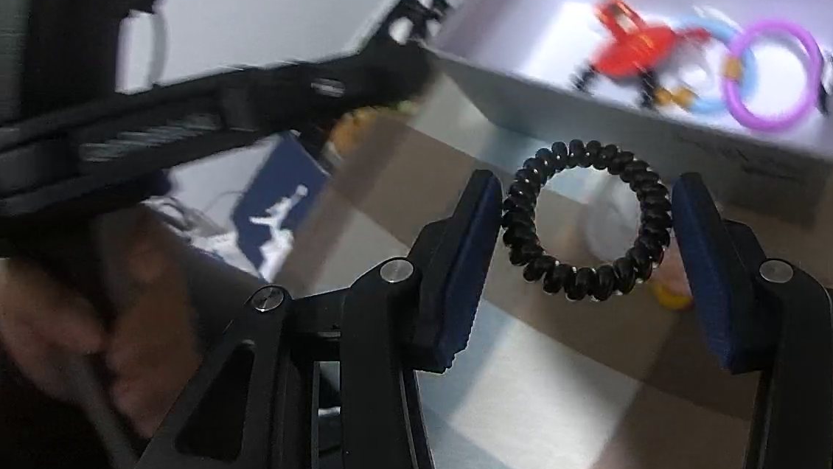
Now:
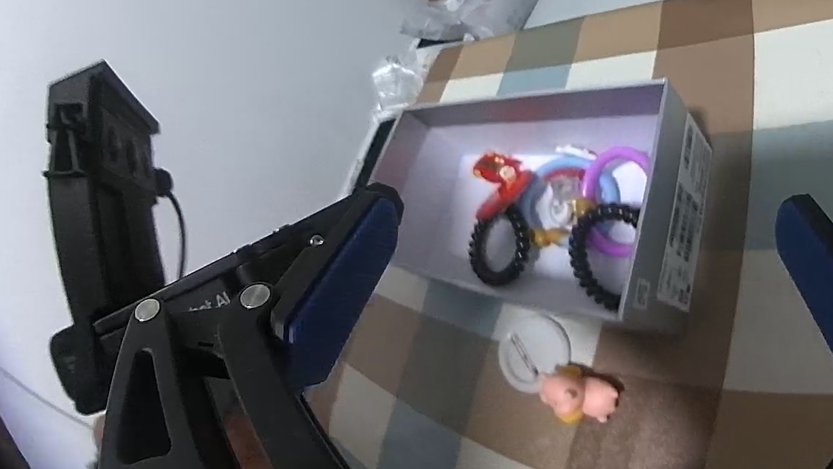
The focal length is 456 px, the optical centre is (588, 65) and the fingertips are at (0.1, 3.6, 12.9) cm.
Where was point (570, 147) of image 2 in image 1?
[718, 12]
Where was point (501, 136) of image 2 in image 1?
out of view
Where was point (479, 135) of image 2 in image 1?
out of view
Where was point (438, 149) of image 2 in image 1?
out of view
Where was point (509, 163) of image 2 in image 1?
[631, 14]
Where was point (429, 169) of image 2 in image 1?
[532, 1]
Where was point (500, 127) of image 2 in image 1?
out of view
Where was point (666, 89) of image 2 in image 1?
out of view
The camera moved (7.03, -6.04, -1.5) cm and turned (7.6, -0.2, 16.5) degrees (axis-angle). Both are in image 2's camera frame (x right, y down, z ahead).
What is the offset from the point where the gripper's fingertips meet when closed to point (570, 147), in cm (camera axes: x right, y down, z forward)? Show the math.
Match in image 1: (718, 12)
Lens distortion: small
Without the rotation = (718, 12) rotated by (-7.6, 0.2, -16.5) degrees = (707, 37)
Shift in x = 707 - 570 = 137 px
Pixels from centre = 707 - 588 = 119 px
Depth = (focal length * move right - pixels from centre * move ahead) / shift = (456 * 7.03 - 119 * (-1.5)) / 137 = (3205.68 - (-178.5)) / 137 = 3384.18 / 137 = 24.7 cm
Right of the camera = (x - centre x) * depth / focal length = (570 - 588) * 24.7 / 456 = -1.0 cm
Down from the camera = (y - centre y) * depth / focal length = (147 - 65) * 24.7 / 456 = 4.4 cm
Offset = (right, down, depth) - fingertips = (-1.0, 4.4, 24.7) - (0.1, 3.6, 12.9) = (-1.1, 0.8, 11.8) cm
Is that point where the fingertips would close? no
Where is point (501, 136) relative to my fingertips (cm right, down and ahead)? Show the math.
Match in image 1: out of view, so can't triangulate
Depth ≈ 26.8 cm
Right of the camera ≈ -5.2 cm
Down from the camera ≈ 4.3 cm
Offset = (right, down, depth) - fingertips = (-5.2, 4.3, 26.8) - (0.1, 3.6, 12.9) = (-5.3, 0.7, 13.9) cm
Is that point where the fingertips would close? no
